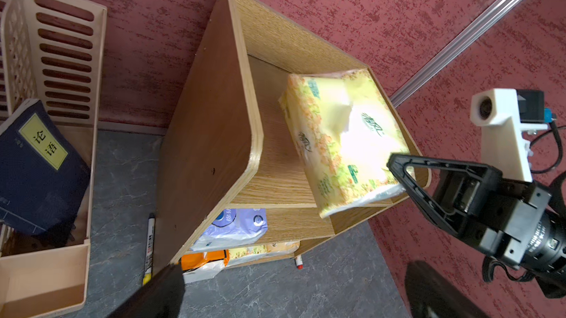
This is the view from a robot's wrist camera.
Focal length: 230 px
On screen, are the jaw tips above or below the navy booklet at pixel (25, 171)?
below

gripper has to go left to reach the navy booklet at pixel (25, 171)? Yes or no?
yes

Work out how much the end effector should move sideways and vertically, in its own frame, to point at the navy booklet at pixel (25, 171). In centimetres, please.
35.8 cm left / 8.4 cm down

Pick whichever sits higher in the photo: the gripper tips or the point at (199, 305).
the gripper tips

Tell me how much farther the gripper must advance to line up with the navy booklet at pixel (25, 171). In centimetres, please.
19.7 cm

